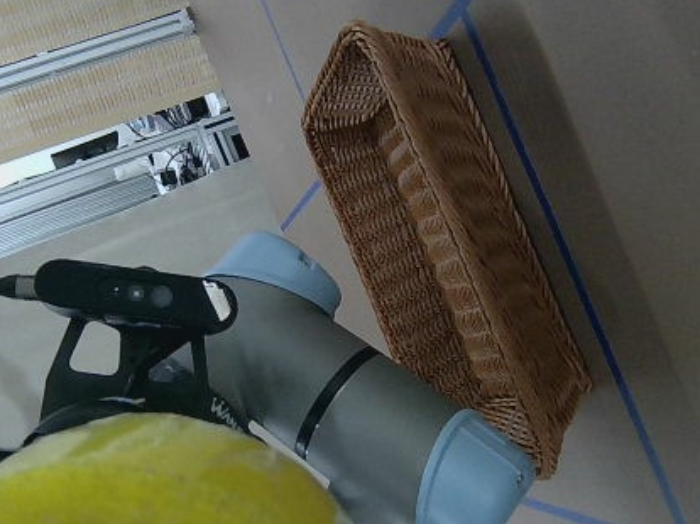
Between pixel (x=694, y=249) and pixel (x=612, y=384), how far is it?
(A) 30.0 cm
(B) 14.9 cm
(B)
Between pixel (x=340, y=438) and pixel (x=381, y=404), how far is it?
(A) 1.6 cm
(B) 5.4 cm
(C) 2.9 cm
(C)
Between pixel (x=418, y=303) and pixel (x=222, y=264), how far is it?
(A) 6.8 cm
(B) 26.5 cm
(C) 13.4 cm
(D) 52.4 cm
(B)
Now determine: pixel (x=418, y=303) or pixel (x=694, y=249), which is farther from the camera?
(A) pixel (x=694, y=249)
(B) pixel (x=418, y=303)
(B)
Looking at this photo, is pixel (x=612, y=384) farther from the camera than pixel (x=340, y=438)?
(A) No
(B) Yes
(B)
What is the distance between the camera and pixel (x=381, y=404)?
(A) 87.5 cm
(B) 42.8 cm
(B)
